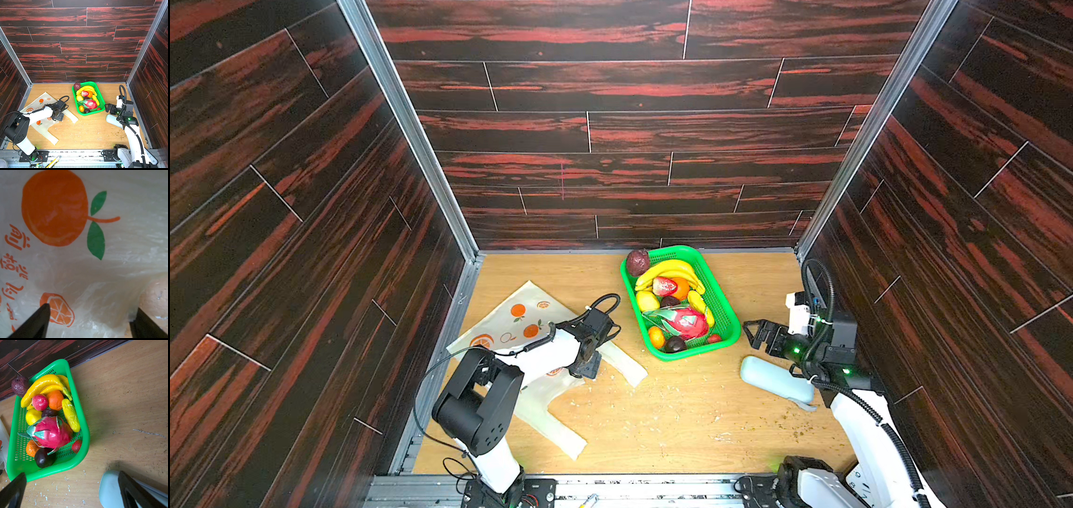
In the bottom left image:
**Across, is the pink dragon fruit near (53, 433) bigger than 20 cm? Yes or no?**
No

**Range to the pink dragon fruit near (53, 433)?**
About 252 mm

